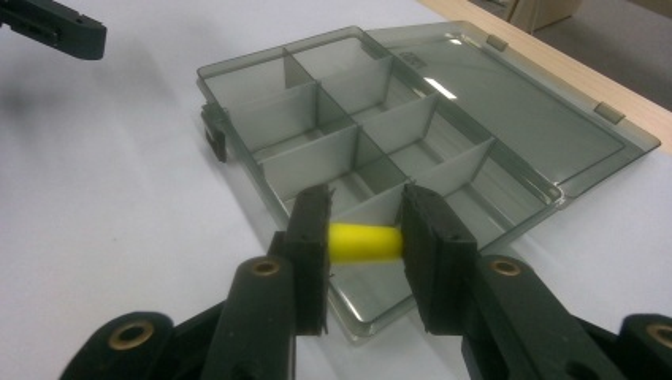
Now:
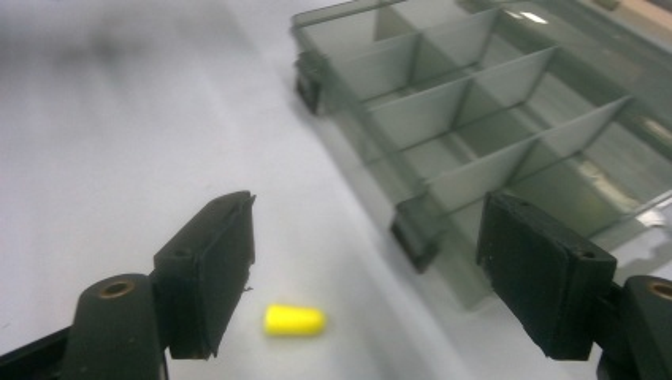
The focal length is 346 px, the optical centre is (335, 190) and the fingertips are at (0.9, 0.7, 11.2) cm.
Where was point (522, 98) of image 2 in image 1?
[419, 135]
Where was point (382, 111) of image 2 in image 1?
[275, 161]
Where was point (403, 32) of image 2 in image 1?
[305, 81]
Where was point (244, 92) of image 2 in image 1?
[158, 140]
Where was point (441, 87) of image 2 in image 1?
[331, 136]
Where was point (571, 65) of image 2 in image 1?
[452, 108]
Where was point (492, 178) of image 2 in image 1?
[386, 213]
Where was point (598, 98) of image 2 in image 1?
[475, 138]
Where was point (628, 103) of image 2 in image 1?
[494, 143]
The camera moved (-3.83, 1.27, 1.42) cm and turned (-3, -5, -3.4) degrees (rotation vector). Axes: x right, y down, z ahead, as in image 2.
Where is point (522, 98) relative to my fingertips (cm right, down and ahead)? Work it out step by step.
In image 1: (419, 135)
Lens distortion: small
Without the rotation = (419, 135) rotated by (3, 5, 3.4) degrees = (457, 121)
Shift in x = 457 - 522 = -65 px
Pixels from centre = 457 - 335 = 122 px
Depth = (focal length * move right - pixels from centre * move ahead) / shift = (346 * (-3.83) - 122 * 1.42) / (-65) = (-1325.18 - 173.24) / (-65) = -1498.42 / (-65) = 23.1 cm
Right of the camera = (x - centre x) * depth / focal length = (522 - 335) * 23.1 / 346 = 12.5 cm
Down from the camera = (y - centre y) * depth / focal length = (98 - 190) * 23.1 / 346 = -6.1 cm
Offset = (right, down, depth) - fingertips = (12.5, -6.1, 23.1) - (0.9, 0.7, 11.2) = (11.6, -6.8, 11.9) cm
Between the fingers? no
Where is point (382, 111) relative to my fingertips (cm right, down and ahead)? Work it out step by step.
In image 1: (275, 161)
Lens distortion: small
Without the rotation = (275, 161) rotated by (3, 5, 3.4) degrees = (308, 140)
Shift in x = 308 - 382 = -74 px
Pixels from centre = 308 - 335 = -27 px
Depth = (focal length * move right - pixels from centre * move ahead) / shift = (346 * (-3.83) - (-27) * 1.42) / (-74) = (-1325.18 - (-38.34)) / (-74) = -1286.84 / (-74) = 17.4 cm
Right of the camera = (x - centre x) * depth / focal length = (382 - 335) * 17.4 / 346 = 2.4 cm
Down from the camera = (y - centre y) * depth / focal length = (111 - 190) * 17.4 / 346 = -4.0 cm
Offset = (right, down, depth) - fingertips = (2.4, -4.0, 17.4) - (0.9, 0.7, 11.2) = (1.5, -4.7, 6.2) cm
Between the fingers? no
